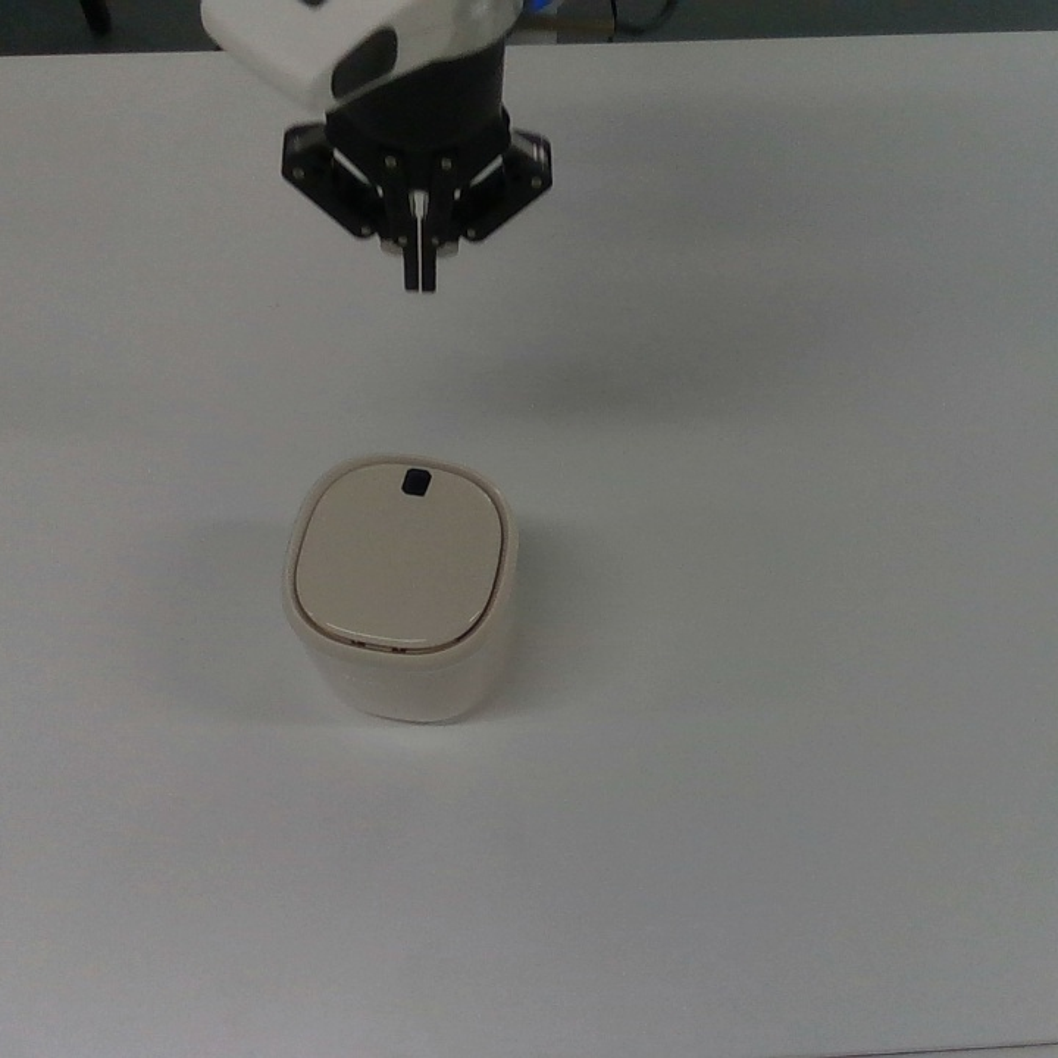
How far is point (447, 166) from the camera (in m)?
0.600
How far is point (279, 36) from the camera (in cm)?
47.8
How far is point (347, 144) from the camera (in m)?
0.597
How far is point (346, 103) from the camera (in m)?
0.565
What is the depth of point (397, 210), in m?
0.627
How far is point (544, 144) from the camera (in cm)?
62.5
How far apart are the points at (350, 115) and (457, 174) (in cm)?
6.0
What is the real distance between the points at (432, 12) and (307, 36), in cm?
4.9
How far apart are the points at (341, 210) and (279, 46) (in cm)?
15.6
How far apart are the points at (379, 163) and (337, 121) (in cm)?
2.6
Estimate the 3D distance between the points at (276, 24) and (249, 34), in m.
0.012
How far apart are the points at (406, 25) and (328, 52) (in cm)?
3.5
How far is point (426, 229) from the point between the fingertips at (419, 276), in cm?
5.1
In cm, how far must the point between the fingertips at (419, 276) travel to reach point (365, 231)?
5.6
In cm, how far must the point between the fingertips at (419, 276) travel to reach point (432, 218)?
5.9
